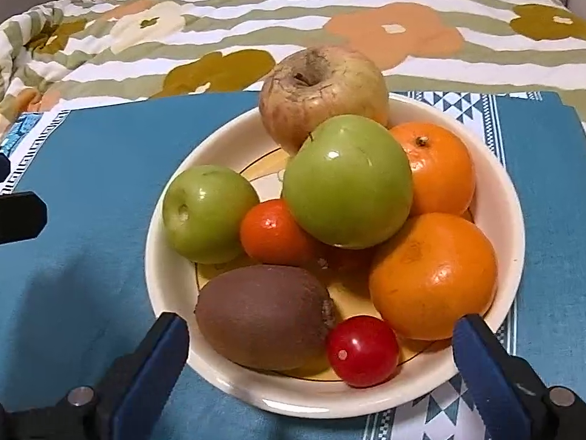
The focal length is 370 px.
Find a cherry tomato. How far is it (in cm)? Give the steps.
Pixel: (362, 349)
Edge pixels: (329, 362), (397, 340)
Span in the image = √((397 − 329)² + (362 − 340)²) = 71 px
Real span ≈ 3.0 cm
Depth = focal length × real span ÷ span in the image = 370 × 3.0 ÷ 71 = 15.6 cm
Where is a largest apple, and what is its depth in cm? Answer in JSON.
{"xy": [322, 92], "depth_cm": 17.7}
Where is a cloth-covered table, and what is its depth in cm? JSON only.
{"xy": [87, 288], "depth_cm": 21.9}
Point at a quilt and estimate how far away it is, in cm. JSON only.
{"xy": [377, 10], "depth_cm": 73.3}
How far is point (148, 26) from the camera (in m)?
0.88
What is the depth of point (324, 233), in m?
0.15
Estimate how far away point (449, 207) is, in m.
0.17
